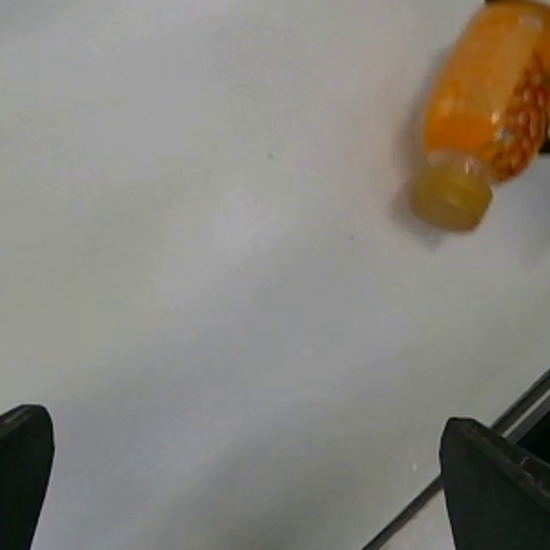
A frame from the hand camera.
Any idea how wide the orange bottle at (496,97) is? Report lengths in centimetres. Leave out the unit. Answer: 6.3
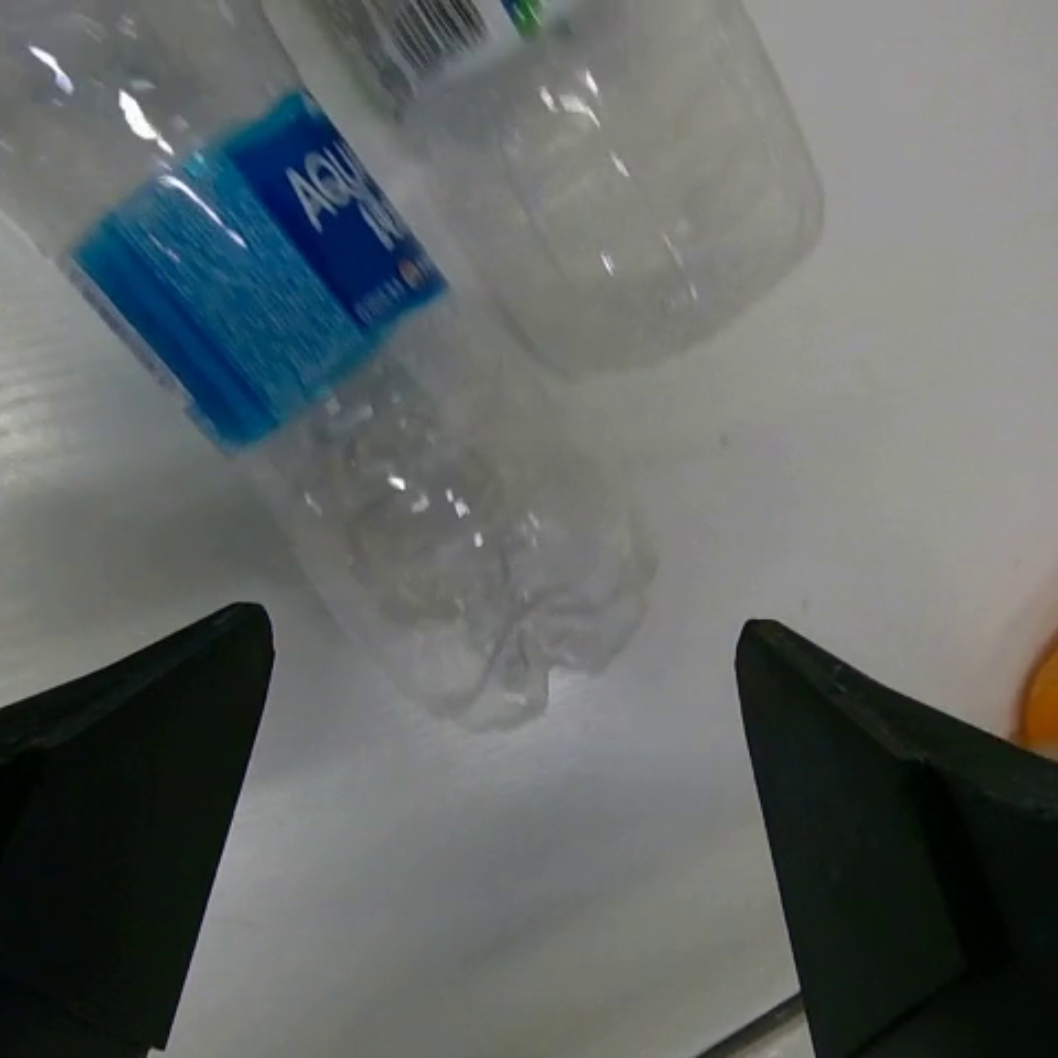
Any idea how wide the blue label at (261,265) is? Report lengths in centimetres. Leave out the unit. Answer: 5.0
